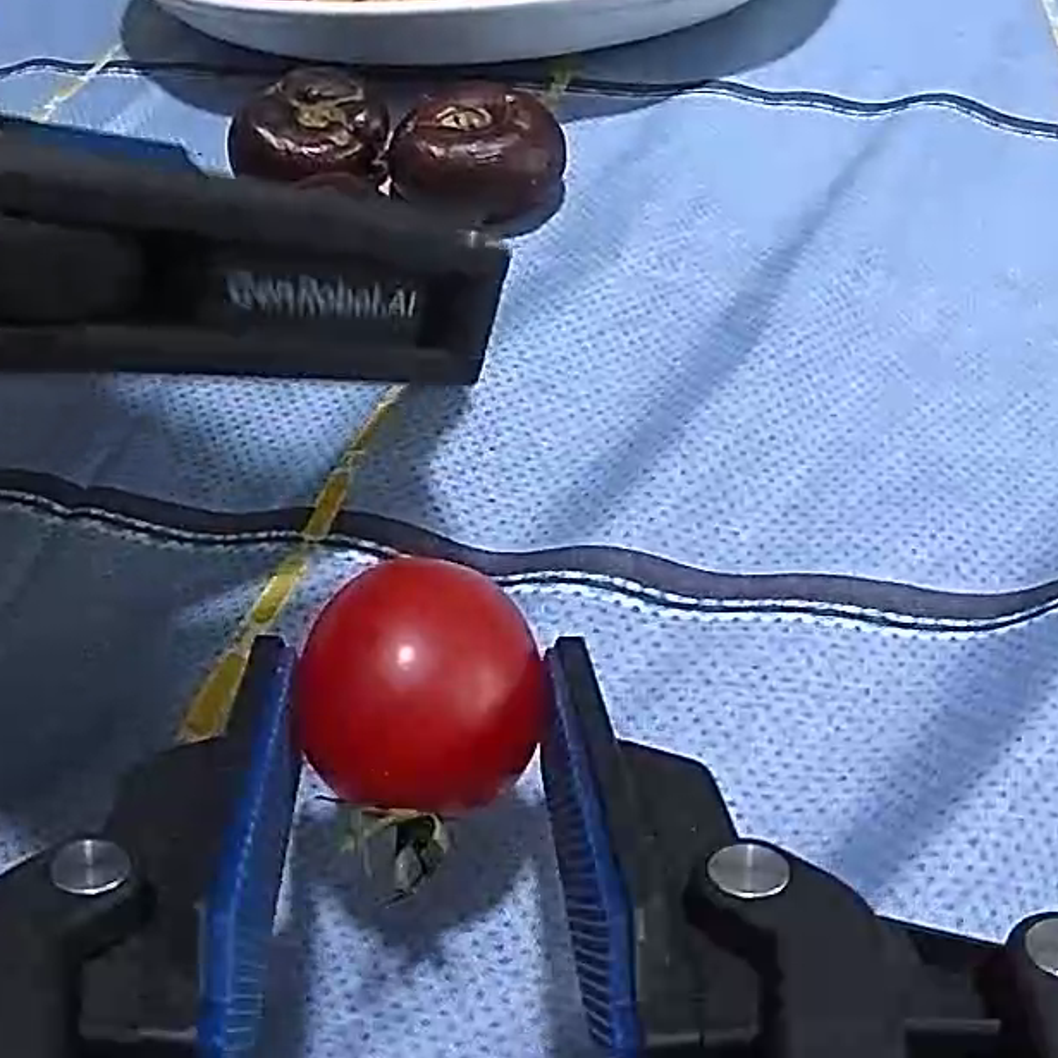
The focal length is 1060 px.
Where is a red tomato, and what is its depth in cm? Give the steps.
Pixel: (418, 694)
Endpoints: (344, 585), (491, 801)
Apparent span = sqrt((491 - 344)**2 + (801 - 585)**2) = 261 px
Actual span ~ 2.9 cm
Depth = focal length * actual span / apparent span = 1060 * 2.9 / 261 = 11.8 cm
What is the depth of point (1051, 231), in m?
0.218
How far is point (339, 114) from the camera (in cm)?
24.9
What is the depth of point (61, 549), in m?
0.190
